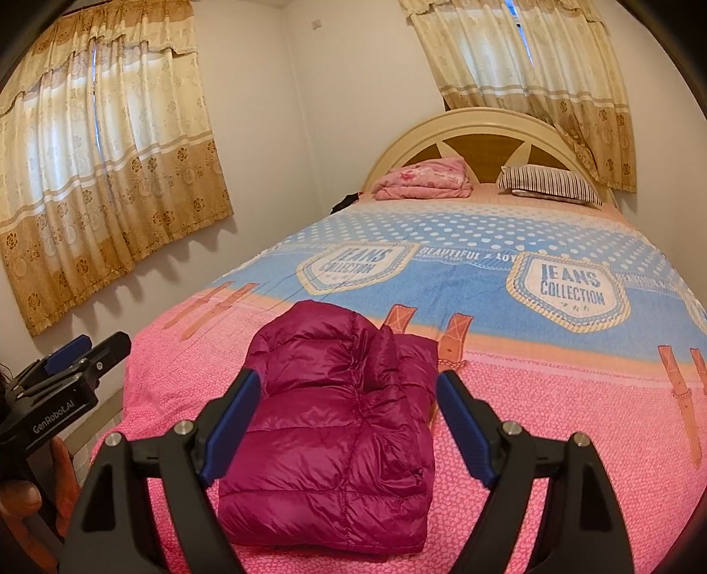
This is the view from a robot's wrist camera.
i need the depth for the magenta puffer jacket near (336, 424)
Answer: 9 inches
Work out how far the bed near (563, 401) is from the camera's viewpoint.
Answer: 10 inches
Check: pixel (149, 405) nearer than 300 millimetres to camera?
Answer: no
